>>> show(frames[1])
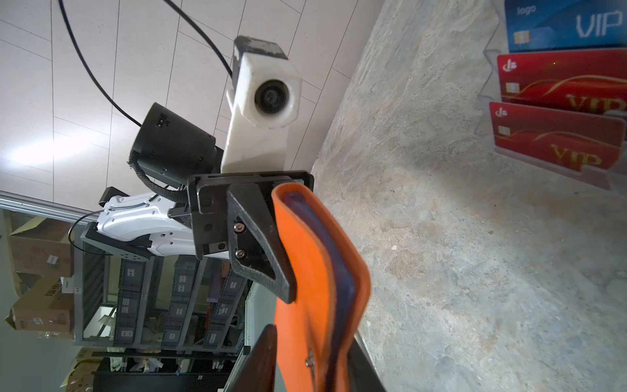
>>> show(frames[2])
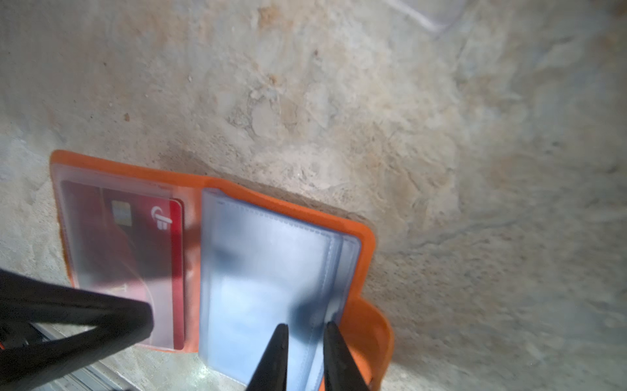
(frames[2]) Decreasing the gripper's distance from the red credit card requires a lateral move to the left.
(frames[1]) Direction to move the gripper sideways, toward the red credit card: right.
